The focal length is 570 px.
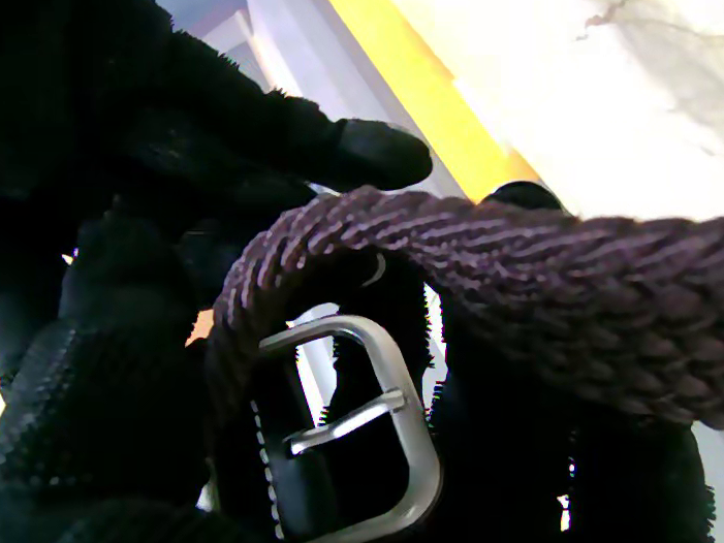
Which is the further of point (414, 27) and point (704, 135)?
point (414, 27)

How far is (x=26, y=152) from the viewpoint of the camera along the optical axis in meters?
0.125

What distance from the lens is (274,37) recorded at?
2.454 feet

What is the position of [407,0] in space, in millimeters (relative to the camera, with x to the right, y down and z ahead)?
(48, -288, 628)

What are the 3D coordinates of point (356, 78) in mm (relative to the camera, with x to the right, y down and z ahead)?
(-6, -217, 659)

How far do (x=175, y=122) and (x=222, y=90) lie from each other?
0.018 metres

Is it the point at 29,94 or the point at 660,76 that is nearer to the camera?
the point at 29,94

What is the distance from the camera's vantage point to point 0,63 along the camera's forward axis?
0.118 metres

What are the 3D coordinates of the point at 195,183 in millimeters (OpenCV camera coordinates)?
(-41, -21, 139)

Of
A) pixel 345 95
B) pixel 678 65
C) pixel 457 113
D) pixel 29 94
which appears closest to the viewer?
pixel 29 94

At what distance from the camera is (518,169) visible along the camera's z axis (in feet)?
1.749

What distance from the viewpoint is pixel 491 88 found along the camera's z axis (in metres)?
0.514

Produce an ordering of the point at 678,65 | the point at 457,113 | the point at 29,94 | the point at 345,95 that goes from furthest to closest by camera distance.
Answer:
the point at 345,95 > the point at 457,113 > the point at 678,65 > the point at 29,94

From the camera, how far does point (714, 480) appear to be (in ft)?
1.175

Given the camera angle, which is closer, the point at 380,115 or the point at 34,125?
the point at 34,125

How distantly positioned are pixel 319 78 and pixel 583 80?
405 mm

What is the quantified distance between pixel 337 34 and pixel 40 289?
0.657 meters

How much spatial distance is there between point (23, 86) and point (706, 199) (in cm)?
28.0

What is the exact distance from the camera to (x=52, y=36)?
12.6 cm

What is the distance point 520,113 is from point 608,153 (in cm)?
13.6

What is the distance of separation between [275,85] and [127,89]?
0.586m

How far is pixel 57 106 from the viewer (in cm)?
12.8

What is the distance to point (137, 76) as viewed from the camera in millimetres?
142
